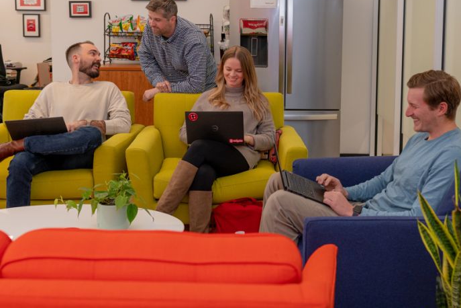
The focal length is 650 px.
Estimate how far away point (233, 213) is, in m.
3.62
